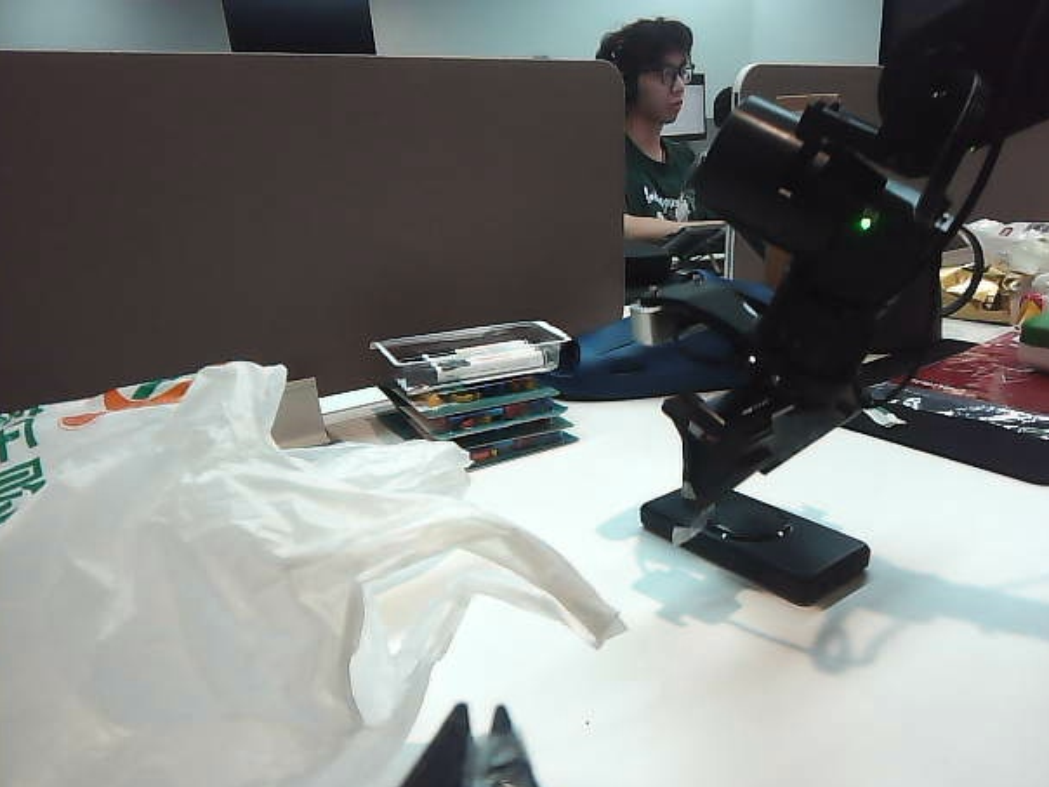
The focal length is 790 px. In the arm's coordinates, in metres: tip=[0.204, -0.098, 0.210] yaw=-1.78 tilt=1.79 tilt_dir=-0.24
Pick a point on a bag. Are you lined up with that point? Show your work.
Bag: pixel (224, 612)
Going straight down, the gripper lands: below the image
Offset right in the image ≈ -0.102 m
Offset up in the image ≈ 0.143 m
Image right, in the arm's axes = (cos(yaw), sin(yaw)) = (cos(-1.78), sin(-1.78)) = (-0.208, -0.978)
Image up, in the arm's axes = (-sin(yaw), cos(yaw)) = (0.978, -0.208)
Move = offset right × image right + offset up × image up = -0.102 × (-0.208, -0.978) + 0.143 × (0.978, -0.208) = (0.161, 0.070) m
New position = tip + move = (0.204, -0.098) + (0.161, 0.070) = (0.365, -0.028) m
Distance to move = √(0.161² + 0.070²) = 0.176 m
Lined up (within 0.02 m)? 0.176 ≥ 0.02, so no
